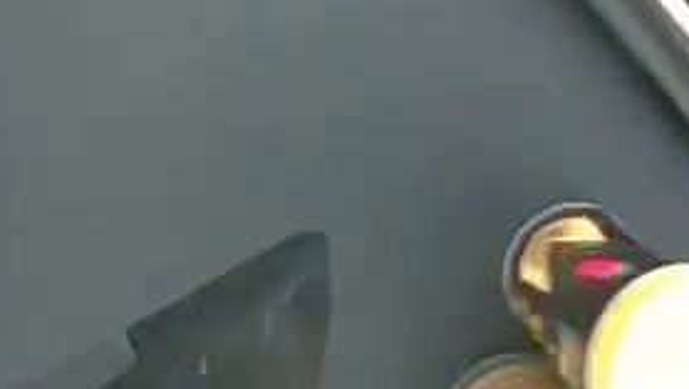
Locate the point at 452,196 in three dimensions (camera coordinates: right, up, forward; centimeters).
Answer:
(3.8, -0.1, 27.9)

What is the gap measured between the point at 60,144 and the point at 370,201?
10.0 cm

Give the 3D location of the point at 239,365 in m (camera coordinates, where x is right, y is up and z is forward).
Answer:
(-0.009, -0.016, 0.079)

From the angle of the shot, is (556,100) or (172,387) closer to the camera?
(172,387)

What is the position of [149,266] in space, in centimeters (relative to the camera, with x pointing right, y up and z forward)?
(-6.2, -2.3, 28.0)

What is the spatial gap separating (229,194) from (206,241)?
0.017 m

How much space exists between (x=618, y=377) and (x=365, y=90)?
0.132 meters

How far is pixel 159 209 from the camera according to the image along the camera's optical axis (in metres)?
0.277

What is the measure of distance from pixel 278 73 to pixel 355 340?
0.095m

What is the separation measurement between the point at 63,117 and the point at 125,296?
0.061 m

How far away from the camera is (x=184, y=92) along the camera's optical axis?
0.271 m

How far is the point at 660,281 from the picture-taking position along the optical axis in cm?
18.3

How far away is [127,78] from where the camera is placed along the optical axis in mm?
270

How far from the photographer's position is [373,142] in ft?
0.903

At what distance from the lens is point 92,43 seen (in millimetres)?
268

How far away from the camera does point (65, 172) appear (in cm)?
27.4

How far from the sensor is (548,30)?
0.270 meters

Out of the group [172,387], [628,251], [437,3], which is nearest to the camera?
[172,387]

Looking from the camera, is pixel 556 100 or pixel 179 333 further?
pixel 556 100

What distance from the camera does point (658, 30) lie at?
0.256 metres

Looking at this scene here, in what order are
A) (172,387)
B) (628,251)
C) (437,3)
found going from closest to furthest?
(172,387) < (628,251) < (437,3)

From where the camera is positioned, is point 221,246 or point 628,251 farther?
point 221,246

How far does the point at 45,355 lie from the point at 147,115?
84 mm
